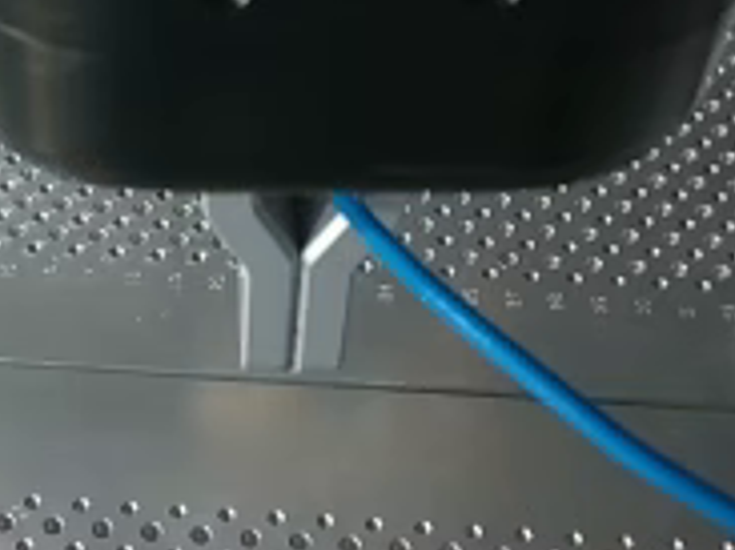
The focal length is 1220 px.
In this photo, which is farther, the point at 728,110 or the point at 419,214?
the point at 728,110

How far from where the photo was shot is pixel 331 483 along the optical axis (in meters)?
0.511

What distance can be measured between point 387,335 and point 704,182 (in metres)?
0.201

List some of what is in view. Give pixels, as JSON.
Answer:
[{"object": "blue cable", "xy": [624, 443]}]

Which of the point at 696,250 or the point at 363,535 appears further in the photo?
the point at 696,250

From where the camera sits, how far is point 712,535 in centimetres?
52.0

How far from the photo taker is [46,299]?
0.554m

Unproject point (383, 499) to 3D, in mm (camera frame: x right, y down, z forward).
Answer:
(6, 93, 509)

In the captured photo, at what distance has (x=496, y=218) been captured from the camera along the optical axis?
24.53 inches

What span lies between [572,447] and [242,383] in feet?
0.472

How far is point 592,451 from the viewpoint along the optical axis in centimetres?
53.9

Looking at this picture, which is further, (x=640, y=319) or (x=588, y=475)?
(x=640, y=319)

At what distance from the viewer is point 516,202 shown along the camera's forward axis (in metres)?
0.633

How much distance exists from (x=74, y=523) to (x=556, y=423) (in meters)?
0.212

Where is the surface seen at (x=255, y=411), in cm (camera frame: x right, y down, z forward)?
(-4.9, 6.0, 53.0)

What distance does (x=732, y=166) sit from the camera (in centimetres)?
66.8

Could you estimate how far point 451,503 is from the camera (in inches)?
20.19

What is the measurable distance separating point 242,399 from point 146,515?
0.071 meters
